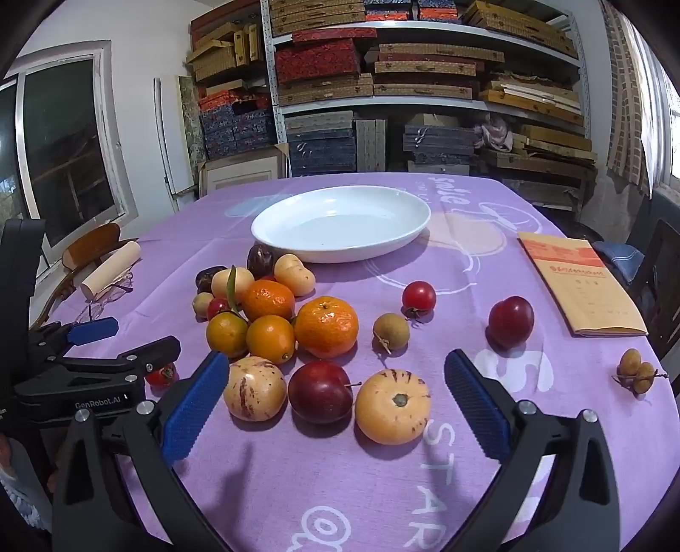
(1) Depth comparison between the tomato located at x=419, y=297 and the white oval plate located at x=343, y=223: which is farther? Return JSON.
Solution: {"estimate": "white oval plate"}
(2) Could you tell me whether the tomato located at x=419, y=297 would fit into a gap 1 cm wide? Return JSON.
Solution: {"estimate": false}
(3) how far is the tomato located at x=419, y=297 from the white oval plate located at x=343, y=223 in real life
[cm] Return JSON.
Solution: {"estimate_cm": 22.2}
